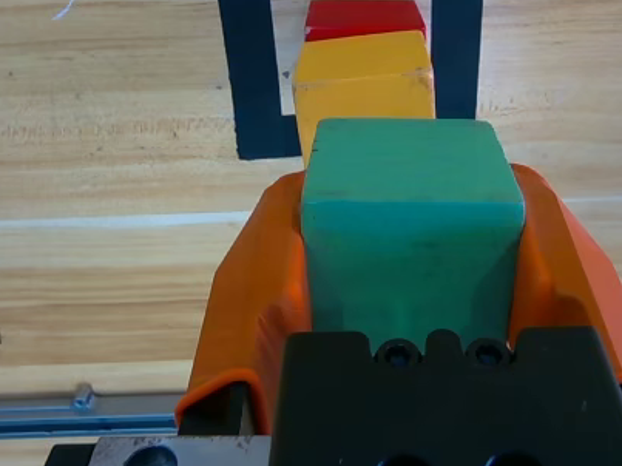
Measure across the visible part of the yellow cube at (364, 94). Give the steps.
Actual size: about 3.8 cm
Edges: (296, 105), (433, 83)
Size in the image = sqrt((433 - 296)^2 + (105 - 83)^2) = 139 px
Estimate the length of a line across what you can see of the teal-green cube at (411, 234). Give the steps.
Actual size: about 4.1 cm
Edges: (303, 234), (520, 234)
Size in the image = 520 - 303 = 217 px
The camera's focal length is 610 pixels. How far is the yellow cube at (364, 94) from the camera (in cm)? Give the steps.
Distance from the camera = focal length * actual size / size in the image = 610 * 3.8 / 139 = 16.7 cm
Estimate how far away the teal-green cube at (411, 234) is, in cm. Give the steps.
Distance from the camera = focal length * actual size / size in the image = 610 * 4.1 / 217 = 11.5 cm
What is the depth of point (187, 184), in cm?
27.1
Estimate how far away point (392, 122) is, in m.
0.136
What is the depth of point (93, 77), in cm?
24.6
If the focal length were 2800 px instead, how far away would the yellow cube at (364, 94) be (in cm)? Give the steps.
Distance from the camera = focal length * actual size / size in the image = 2800 * 3.8 / 139 = 76.5 cm
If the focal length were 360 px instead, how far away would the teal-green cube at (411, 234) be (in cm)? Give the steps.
Distance from the camera = focal length * actual size / size in the image = 360 * 4.1 / 217 = 6.8 cm
